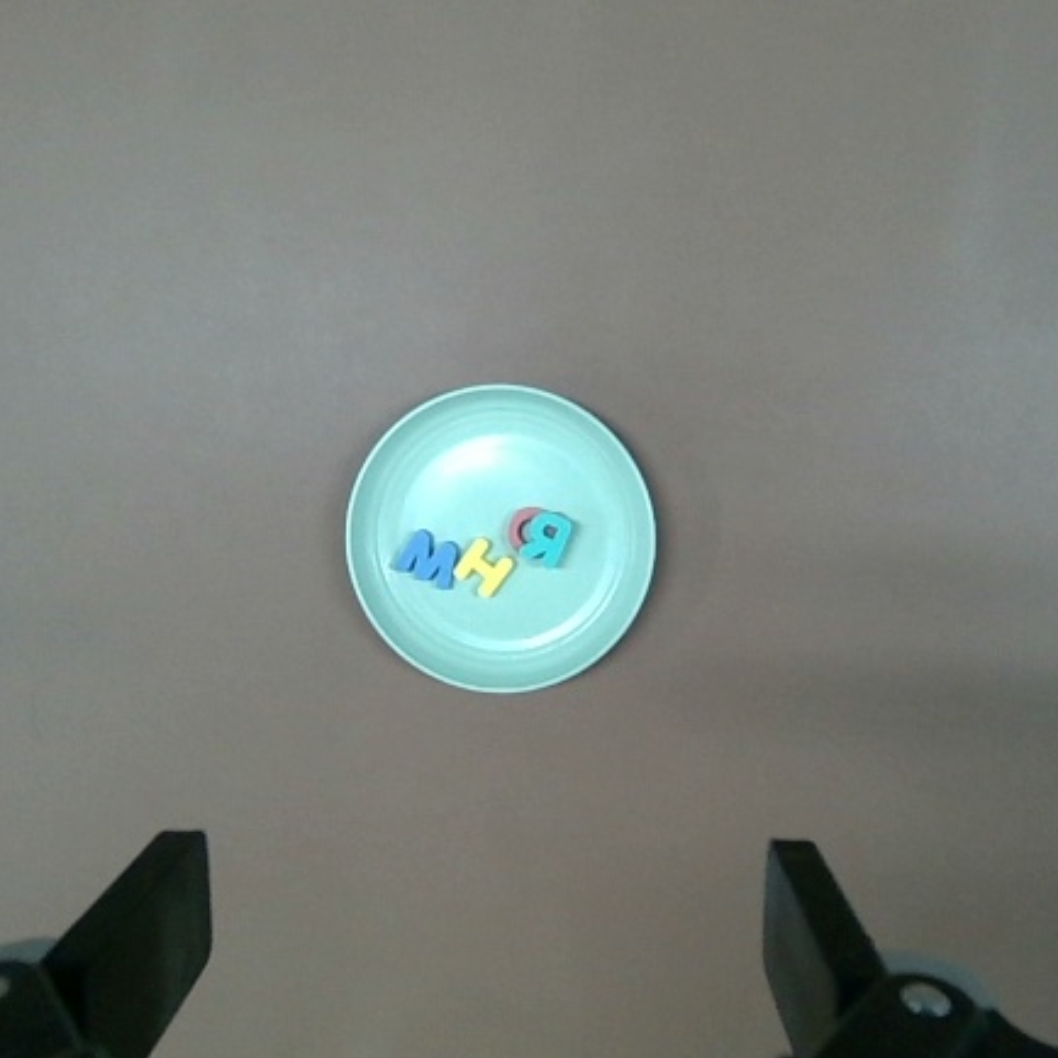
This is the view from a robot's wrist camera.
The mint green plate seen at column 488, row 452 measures 199 millimetres across.
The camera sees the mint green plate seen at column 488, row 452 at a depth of 621 millimetres.
